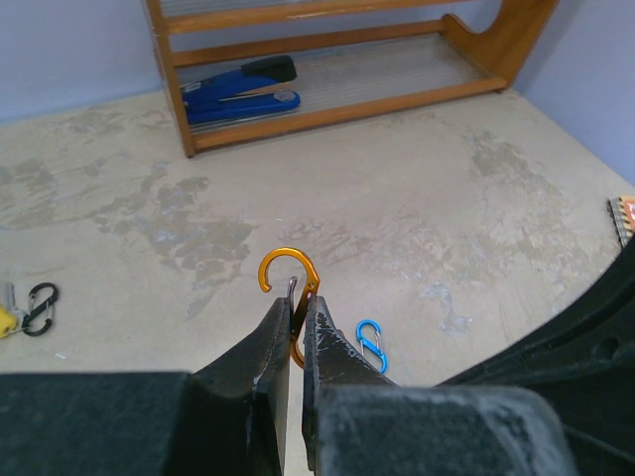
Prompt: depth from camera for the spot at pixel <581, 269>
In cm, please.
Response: 42.8 cm

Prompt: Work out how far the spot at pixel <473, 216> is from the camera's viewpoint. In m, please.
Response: 0.456 m

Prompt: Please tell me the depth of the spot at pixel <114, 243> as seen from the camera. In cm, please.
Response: 38.8 cm

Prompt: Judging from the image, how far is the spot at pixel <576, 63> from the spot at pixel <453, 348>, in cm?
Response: 47.4 cm

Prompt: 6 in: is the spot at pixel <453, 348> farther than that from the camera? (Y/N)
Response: Y

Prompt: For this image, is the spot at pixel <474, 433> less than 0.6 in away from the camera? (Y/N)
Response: N

